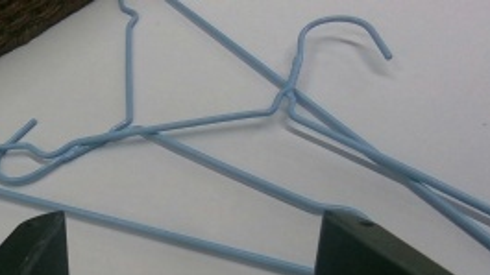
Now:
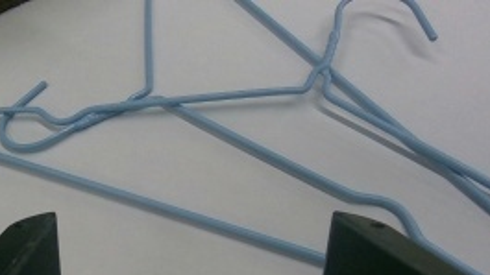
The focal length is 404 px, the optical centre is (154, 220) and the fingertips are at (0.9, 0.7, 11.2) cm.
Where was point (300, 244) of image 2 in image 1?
[276, 257]
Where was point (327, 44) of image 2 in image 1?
[291, 68]
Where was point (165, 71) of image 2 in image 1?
[144, 102]
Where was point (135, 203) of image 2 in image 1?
[119, 227]
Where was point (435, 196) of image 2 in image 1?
[396, 204]
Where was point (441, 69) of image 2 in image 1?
[398, 84]
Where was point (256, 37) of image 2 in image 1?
[226, 66]
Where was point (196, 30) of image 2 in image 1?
[172, 63]
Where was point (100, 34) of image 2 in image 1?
[85, 72]
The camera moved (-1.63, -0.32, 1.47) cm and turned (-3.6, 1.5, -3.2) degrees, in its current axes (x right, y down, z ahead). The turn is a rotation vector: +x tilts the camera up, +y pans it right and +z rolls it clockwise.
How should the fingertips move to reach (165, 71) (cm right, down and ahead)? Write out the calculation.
In image 1: (144, 102)
Lens distortion: small
With the camera's turn undone = (144, 102) rotated by (3.6, -1.5, 3.2) degrees = (141, 73)
Disparity in x = 141 - 165 = -24 px
Pixels from centre = 141 - 154 = -13 px
Depth = (focal length * move right - pixels from centre * move ahead) / disparity = (404 * (-1.63) - (-13) * 1.47) / (-24) = (-658.52 - (-19.11)) / (-24) = -639.41 / (-24) = 26.6 cm
Right of the camera ~ 0.7 cm
Down from the camera ~ -10.0 cm
Offset = (right, down, depth) - fingertips = (0.7, -10.0, 26.6) - (0.9, 0.7, 11.2) = (-0.2, -10.7, 15.4) cm
Between the fingers? no
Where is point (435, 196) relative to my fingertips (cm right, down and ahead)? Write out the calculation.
In image 1: (396, 204)
Lens distortion: small
With the camera's turn undone = (396, 204) rotated by (3.6, -1.5, 3.2) degrees = (384, 192)
Disparity in x = 384 - 435 = -51 px
Pixels from centre = 384 - 154 = 230 px
Depth = (focal length * move right - pixels from centre * move ahead) / disparity = (404 * (-1.63) - 230 * 1.47) / (-51) = (-658.52 - 338.1) / (-51) = -996.62 / (-51) = 19.5 cm
Right of the camera = (x - centre x) * depth / focal length = (435 - 154) * 19.5 / 404 = 13.6 cm
Down from the camera = (y - centre y) * depth / focal length = (196 - 220) * 19.5 / 404 = -1.2 cm
Offset = (right, down, depth) - fingertips = (13.6, -1.2, 19.5) - (0.9, 0.7, 11.2) = (12.7, -1.9, 8.3) cm
Between the fingers? no
